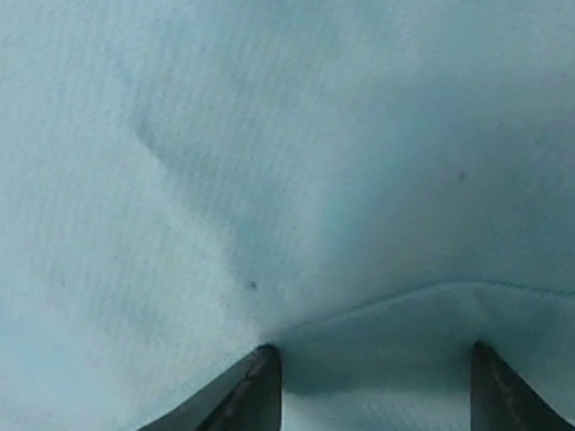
Estimate the real-world distance between the point at [442, 250] and the point at [473, 307].
1.3 centimetres
Find the distance between the point at [20, 152] and the camera.
15.1 centimetres
The point at [284, 402] to the point at [89, 36], how far?
7.9 centimetres
How far from the camera would you say the point at [89, 36] is?
13.9 centimetres
The point at [442, 250] is how far from the camera?
13.7 centimetres
The point at [20, 152] from the point at [113, 201], distance?
1.9 centimetres
Which one is closer to the lens, the point at [284, 402] or the point at [321, 91], in this image?
the point at [321, 91]
